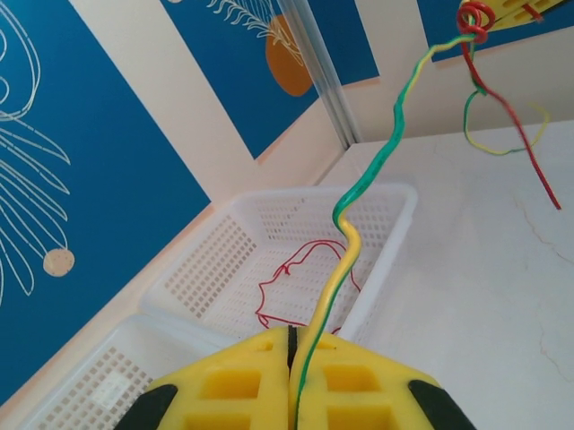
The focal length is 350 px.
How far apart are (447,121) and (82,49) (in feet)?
2.10

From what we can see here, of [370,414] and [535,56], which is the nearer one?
[370,414]

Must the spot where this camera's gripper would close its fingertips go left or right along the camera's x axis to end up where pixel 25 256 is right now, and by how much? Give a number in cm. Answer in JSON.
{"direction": "left", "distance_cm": 32.1}

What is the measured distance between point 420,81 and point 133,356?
0.69 metres

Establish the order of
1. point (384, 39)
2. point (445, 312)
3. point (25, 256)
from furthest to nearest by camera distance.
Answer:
point (384, 39)
point (25, 256)
point (445, 312)

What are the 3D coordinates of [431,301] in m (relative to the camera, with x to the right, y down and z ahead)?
(0.168, 0.101, 0.408)

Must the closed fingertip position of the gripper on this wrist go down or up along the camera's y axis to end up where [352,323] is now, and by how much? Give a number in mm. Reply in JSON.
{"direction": "down", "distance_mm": 61}

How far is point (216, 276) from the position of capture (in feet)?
1.92

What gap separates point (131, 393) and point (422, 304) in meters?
0.40

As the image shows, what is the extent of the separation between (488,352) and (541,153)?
338 mm

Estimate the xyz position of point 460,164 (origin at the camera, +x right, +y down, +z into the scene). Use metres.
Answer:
(0.288, -0.083, 0.583)

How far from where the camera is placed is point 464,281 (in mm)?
409

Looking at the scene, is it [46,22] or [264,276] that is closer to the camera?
[46,22]

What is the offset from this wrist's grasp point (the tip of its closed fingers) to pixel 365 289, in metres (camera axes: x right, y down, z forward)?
(0.071, 0.036, 0.236)

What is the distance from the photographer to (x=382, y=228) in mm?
472

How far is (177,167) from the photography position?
562 millimetres

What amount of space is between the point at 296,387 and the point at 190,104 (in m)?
0.57

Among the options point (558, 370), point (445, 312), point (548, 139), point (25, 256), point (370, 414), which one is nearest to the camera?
point (370, 414)

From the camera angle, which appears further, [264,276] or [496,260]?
[264,276]

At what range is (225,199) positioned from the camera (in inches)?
24.84

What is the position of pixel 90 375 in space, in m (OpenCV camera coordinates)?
(-0.253, 0.207, 0.447)

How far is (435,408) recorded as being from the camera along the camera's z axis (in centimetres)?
5.6

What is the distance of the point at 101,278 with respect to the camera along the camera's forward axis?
488 millimetres

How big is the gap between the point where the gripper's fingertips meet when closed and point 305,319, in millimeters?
386

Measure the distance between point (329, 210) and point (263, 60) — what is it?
35.3 centimetres

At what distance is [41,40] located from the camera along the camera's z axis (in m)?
0.43

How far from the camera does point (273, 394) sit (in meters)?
0.06
